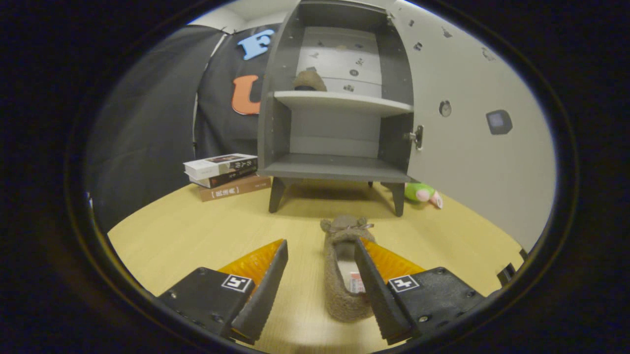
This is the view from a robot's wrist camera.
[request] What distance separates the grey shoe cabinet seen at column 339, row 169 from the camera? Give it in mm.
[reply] About 351 mm
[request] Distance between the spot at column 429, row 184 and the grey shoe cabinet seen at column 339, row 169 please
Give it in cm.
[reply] About 19.2 cm
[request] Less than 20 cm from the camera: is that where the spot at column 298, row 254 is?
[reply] No
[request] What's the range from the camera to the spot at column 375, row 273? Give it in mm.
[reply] About 87 mm
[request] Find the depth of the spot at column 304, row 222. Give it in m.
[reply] About 0.350 m
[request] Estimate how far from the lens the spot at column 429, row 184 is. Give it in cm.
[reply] About 25.3 cm
